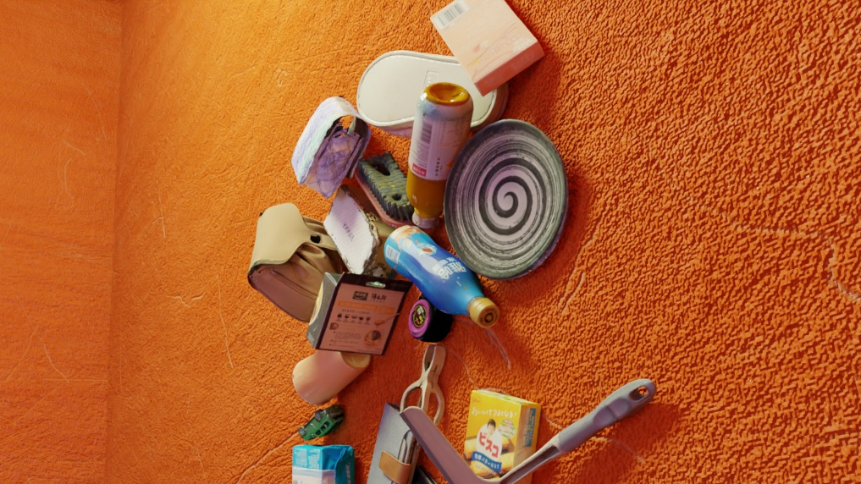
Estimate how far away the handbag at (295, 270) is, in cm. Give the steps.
Edges: (260, 215), (343, 272)
Real span ≈ 15.7 cm
Span in pixels = √((343 − 260)² + (272 − 215)²) = 101 px
Focal length ≈ 780 px
Distance = focal length × real span / span in pixels = 780 × 15.7 / 101 = 121.2 cm
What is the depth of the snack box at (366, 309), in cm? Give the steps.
Edges: (308, 340), (412, 283)
Real span ≈ 16.5 cm
Span in pixels = √((412 − 308)² + (340 − 283)²) = 119 px
Distance = focal length × real span / span in pixels = 780 × 16.5 / 119 = 108.2 cm
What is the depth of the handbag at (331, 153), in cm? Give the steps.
Edges: (349, 101), (304, 186)
Real span ≈ 14.8 cm
Span in pixels = √((349 − 304)² + (186 − 101)²) = 96 px
Distance = focal length × real span / span in pixels = 780 × 14.8 / 96 = 120.2 cm
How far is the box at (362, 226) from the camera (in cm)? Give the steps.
Edges: (327, 214), (392, 273)
Real span ≈ 13.1 cm
Span in pixels = √((392 − 327)² + (273 − 214)²) = 88 px
Distance = focal length × real span / span in pixels = 780 × 13.1 / 88 = 116.1 cm
